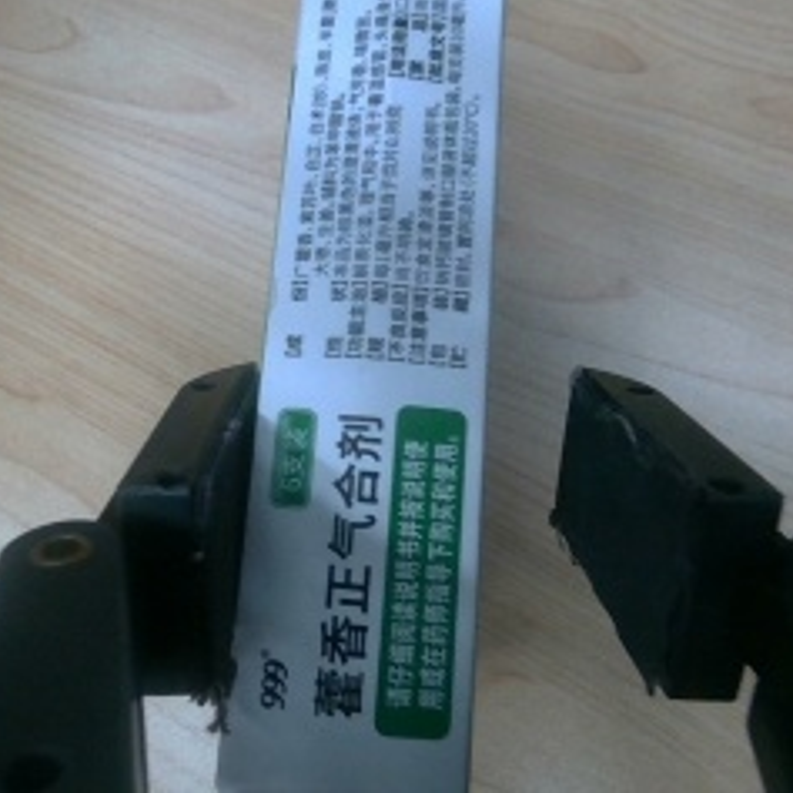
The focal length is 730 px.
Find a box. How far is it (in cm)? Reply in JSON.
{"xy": [353, 644], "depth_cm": 7.8}
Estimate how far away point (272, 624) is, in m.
0.080
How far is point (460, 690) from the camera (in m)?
0.076
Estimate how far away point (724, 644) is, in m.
0.076
